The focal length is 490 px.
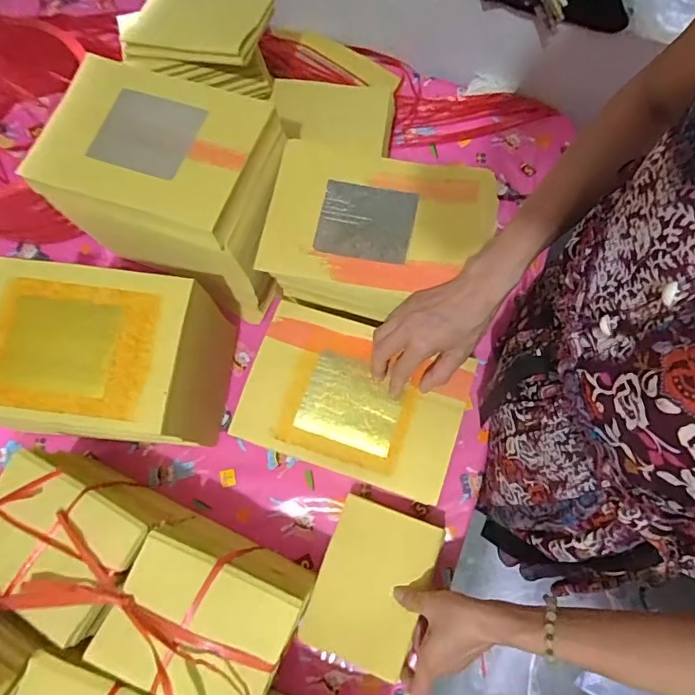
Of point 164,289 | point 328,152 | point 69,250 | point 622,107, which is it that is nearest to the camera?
point 622,107

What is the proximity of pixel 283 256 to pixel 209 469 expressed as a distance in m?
0.286

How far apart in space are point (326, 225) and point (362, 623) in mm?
437

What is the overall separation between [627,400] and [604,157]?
241 mm

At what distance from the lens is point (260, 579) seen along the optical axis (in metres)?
0.479

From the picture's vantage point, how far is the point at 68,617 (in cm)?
47.5

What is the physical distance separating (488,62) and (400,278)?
1.433 feet

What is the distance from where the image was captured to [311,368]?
1.805 feet

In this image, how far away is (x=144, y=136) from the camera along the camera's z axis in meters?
0.532

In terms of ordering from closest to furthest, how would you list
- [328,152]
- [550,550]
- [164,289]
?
1. [550,550]
2. [164,289]
3. [328,152]

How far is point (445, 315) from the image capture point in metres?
0.445

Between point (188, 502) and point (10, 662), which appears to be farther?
point (188, 502)

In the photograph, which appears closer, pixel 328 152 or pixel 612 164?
pixel 612 164

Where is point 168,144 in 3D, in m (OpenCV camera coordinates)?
(-0.188, -0.215, 0.538)

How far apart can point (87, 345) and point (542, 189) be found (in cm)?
46.3

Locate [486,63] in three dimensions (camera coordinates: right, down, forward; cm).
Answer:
(21.1, -42.9, 72.7)

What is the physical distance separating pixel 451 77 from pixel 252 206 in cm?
44.5

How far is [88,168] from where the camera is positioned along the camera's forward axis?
55.9cm

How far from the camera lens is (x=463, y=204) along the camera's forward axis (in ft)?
1.781

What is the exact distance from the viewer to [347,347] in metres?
0.545

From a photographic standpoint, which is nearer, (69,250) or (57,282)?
(57,282)

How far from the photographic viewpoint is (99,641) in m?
0.461

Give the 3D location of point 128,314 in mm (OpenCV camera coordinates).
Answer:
(-221, -34, 518)
